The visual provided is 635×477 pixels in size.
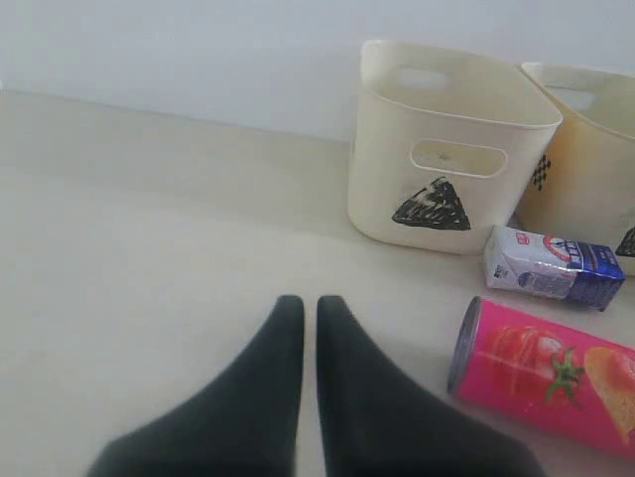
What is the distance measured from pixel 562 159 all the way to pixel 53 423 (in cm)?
45.3

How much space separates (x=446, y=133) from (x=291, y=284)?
17.6 centimetres

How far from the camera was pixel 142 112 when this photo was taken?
668mm

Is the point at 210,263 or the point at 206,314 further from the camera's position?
the point at 210,263

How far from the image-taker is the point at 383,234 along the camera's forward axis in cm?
46.4

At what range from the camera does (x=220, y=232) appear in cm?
45.5

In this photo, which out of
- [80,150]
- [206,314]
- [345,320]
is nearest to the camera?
[345,320]

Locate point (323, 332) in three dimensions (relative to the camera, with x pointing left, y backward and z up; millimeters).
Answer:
(-2, -95, -23)

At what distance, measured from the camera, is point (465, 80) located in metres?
0.607

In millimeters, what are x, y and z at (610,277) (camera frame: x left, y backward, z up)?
(-244, -409, -51)

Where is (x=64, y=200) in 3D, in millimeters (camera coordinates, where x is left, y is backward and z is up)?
(237, -466, 15)

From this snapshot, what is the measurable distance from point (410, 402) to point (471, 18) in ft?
1.986

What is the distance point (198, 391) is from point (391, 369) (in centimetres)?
25.7

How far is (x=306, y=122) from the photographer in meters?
0.668

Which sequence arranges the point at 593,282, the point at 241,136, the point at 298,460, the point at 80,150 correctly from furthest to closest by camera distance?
1. the point at 241,136
2. the point at 80,150
3. the point at 593,282
4. the point at 298,460

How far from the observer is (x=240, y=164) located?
578 mm

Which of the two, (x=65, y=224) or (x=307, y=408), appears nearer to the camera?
(x=307, y=408)

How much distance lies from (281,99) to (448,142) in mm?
314

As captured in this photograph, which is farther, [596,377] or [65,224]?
[65,224]

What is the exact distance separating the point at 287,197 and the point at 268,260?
117 mm

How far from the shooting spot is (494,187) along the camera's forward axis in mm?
426

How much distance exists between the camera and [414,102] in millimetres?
635

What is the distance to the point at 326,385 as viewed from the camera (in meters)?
0.080
